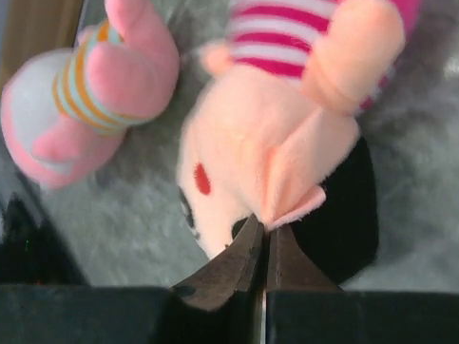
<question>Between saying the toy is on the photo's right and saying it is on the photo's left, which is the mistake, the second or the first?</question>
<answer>the first</answer>
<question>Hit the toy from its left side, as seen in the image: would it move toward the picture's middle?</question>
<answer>yes</answer>
